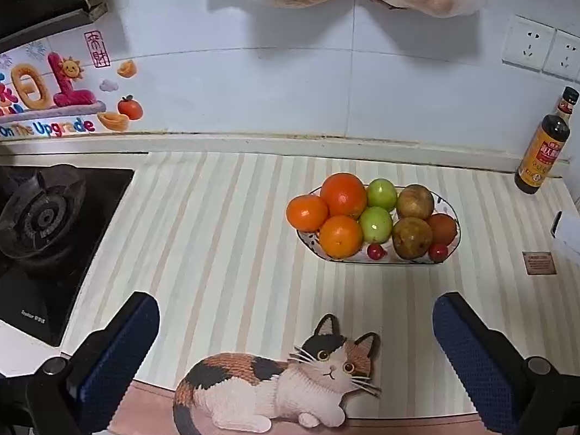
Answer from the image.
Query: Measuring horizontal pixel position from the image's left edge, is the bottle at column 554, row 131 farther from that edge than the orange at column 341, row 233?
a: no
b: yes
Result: b
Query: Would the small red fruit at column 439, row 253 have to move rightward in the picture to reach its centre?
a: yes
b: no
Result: b
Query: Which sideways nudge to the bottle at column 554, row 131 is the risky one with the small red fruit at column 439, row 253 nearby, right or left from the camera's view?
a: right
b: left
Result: b
